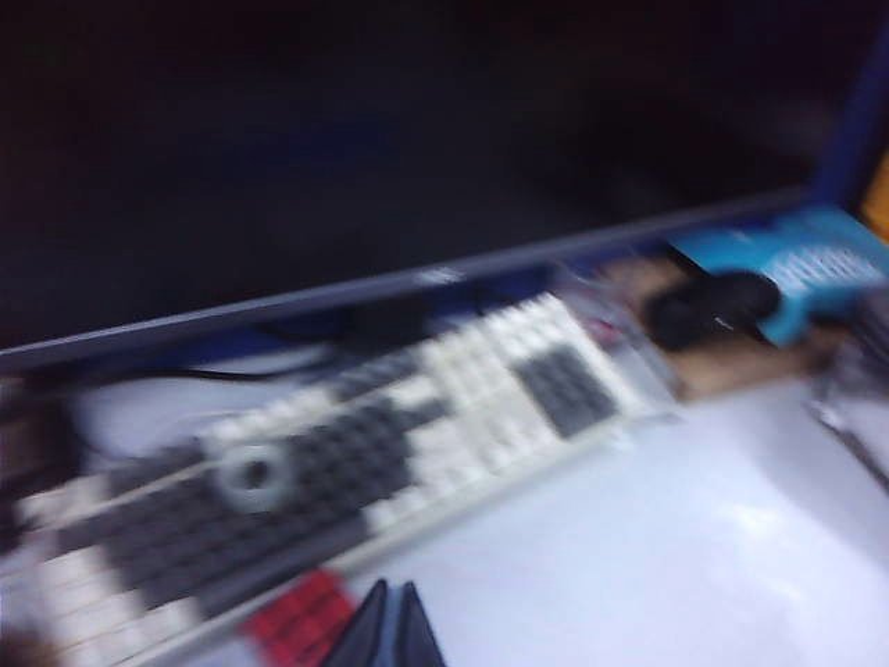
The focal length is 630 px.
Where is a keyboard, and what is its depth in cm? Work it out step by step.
Pixel: (164, 548)
Edge pixels: (42, 605), (618, 374)
Span in the image = sqrt((618 - 42)**2 + (605 - 374)**2) = 621 px
Actual span ~ 43.6 cm
Distance = focal length * actual span / span in the image = 630 * 43.6 / 621 = 44.2 cm
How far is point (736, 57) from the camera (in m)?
0.379
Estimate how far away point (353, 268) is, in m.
0.387
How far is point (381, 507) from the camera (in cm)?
44.6
